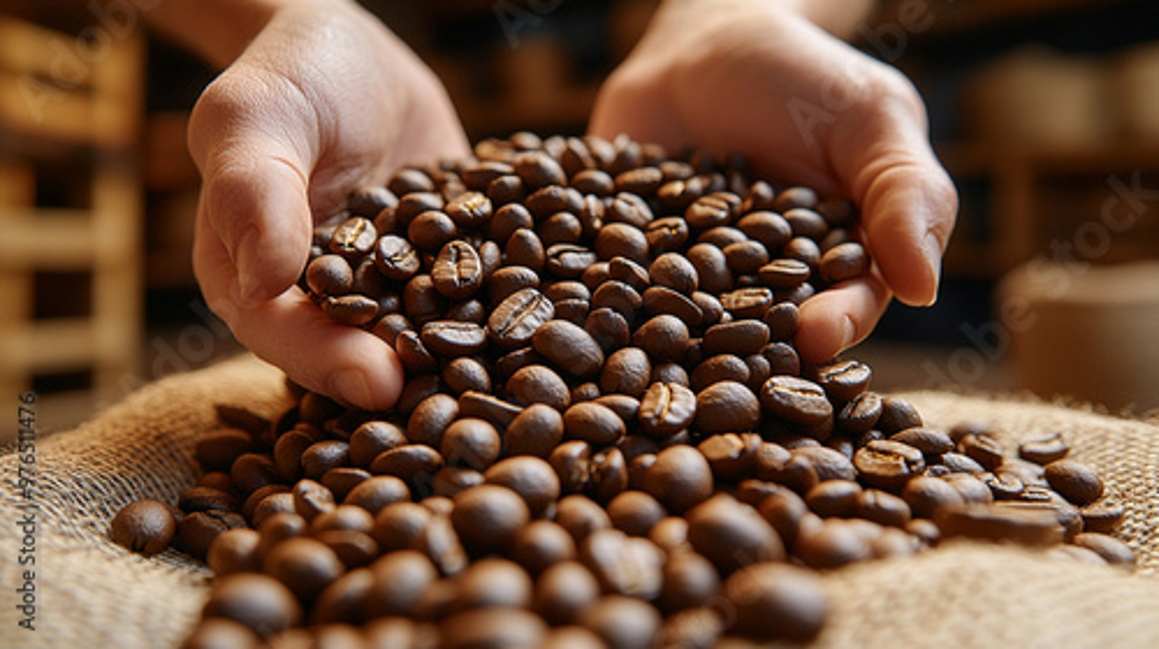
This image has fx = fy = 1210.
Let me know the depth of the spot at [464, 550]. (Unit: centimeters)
15.1 centimeters
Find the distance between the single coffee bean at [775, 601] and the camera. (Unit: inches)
5.3 inches
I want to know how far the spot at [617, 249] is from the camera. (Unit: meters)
0.201 meters
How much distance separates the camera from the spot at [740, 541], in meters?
0.145 meters
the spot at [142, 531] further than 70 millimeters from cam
yes
